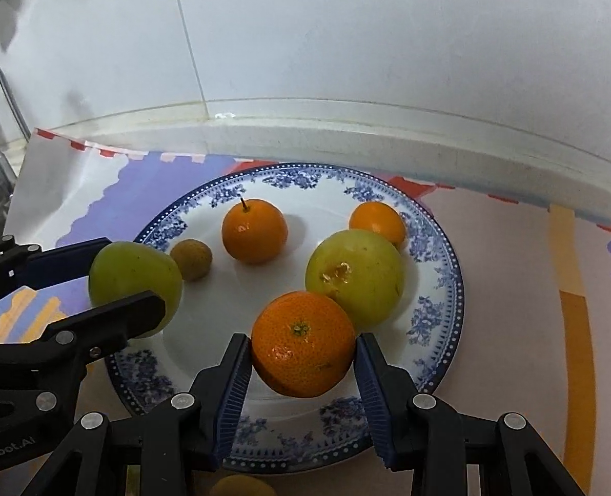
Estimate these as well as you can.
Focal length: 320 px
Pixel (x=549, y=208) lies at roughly 0.194 metres from the camera.
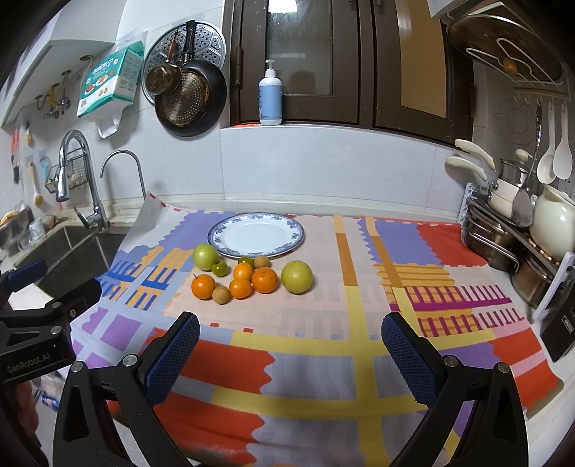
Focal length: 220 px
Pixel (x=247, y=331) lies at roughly 0.281 metres from the camera.
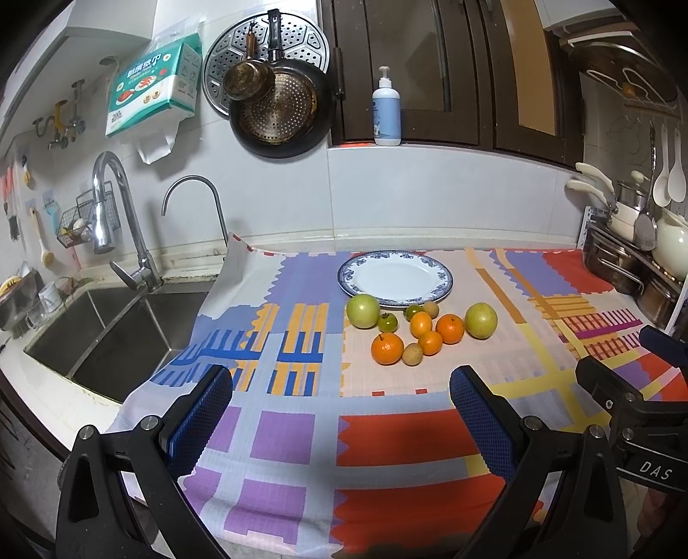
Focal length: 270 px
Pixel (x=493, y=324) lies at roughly 0.327 metres from the camera.
